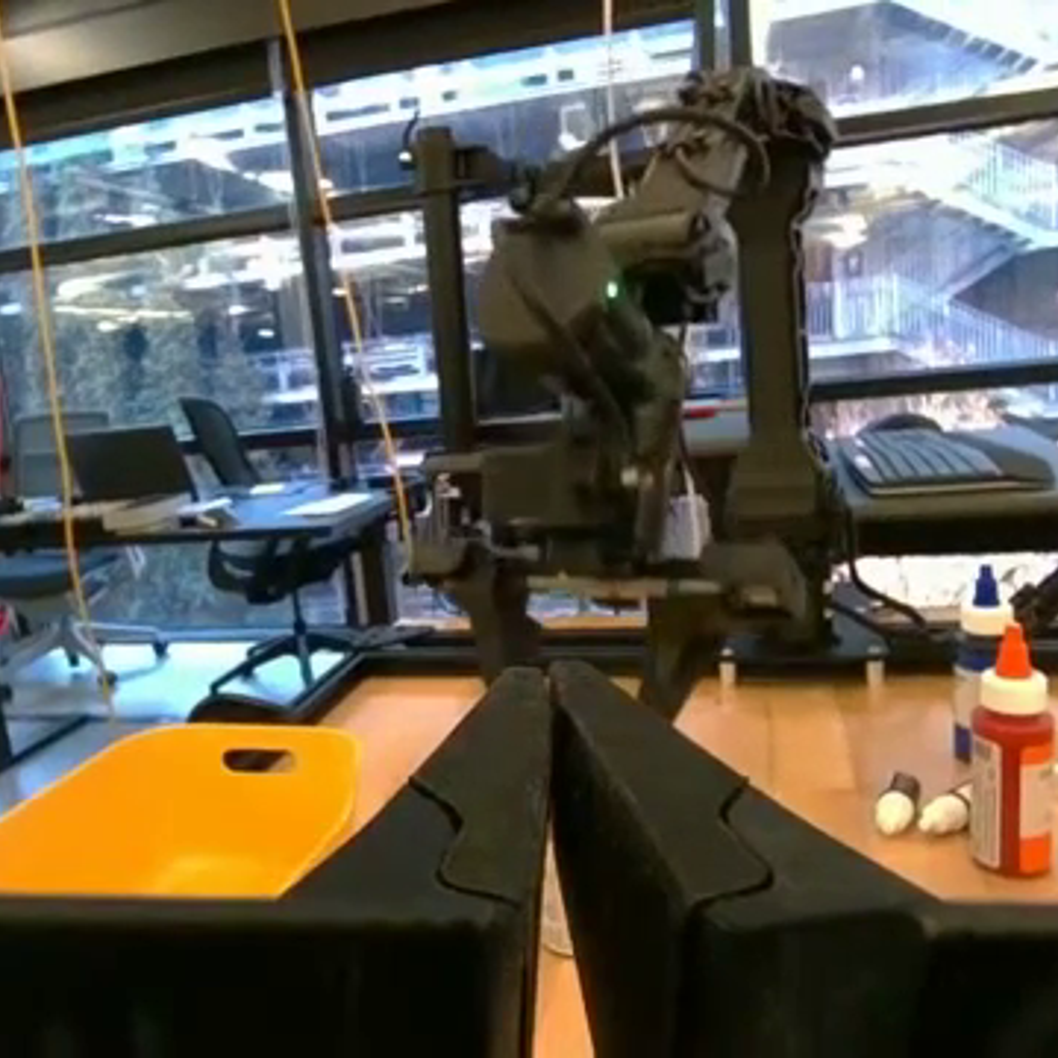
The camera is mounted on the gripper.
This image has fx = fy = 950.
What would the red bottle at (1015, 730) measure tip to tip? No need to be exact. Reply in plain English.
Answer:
It comes to about 12 centimetres.
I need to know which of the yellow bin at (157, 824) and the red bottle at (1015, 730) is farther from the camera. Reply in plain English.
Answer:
the yellow bin
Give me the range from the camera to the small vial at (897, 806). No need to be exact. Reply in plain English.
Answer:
Estimated at 50 centimetres.
